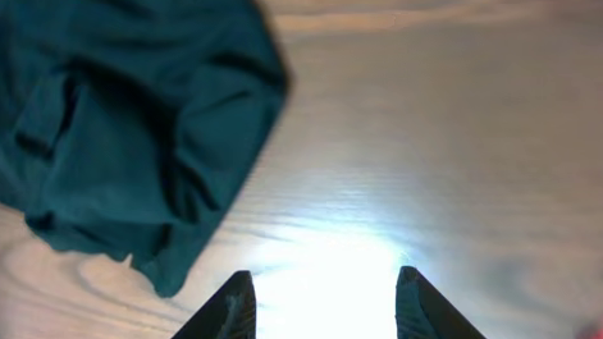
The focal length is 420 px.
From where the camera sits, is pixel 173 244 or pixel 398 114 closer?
pixel 398 114

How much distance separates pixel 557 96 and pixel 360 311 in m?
0.23

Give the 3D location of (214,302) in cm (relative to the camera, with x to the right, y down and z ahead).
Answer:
(-1.6, 2.4, 7.8)

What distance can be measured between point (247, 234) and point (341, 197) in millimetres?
96

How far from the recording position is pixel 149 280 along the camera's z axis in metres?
0.43

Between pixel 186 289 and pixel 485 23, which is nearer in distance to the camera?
pixel 485 23

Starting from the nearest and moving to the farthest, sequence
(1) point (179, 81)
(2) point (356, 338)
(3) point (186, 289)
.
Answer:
1. (2) point (356, 338)
2. (1) point (179, 81)
3. (3) point (186, 289)

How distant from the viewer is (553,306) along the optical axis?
0.998ft

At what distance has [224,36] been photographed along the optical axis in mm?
375

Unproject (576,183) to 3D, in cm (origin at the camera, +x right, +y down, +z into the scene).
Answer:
(20.1, 1.0, 29.1)

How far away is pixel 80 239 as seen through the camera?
0.40 m

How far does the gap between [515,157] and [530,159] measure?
0.035ft

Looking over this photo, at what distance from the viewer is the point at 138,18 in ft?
1.33

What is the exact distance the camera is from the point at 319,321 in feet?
1.22

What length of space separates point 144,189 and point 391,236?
0.21 m

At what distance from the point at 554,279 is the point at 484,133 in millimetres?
120

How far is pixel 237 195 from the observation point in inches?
15.17

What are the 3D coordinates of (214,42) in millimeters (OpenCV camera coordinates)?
(-79, -116, 378)

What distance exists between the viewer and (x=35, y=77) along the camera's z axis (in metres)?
0.45

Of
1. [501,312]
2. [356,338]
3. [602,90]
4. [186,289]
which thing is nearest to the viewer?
[602,90]

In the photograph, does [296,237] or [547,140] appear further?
[296,237]

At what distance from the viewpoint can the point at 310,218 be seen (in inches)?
14.40

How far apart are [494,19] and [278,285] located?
28.6 centimetres
